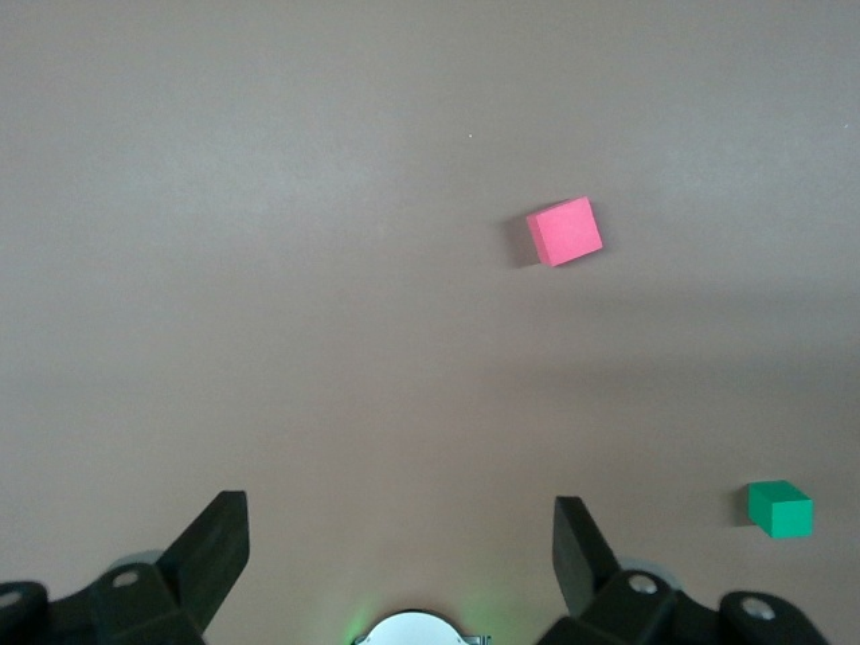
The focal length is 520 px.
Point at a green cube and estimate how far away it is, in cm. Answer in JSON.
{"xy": [780, 508], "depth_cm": 63.5}
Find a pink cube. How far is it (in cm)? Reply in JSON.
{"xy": [565, 233], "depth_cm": 56.3}
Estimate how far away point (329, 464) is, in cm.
67.8
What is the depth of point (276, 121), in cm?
59.7
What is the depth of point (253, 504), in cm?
69.0
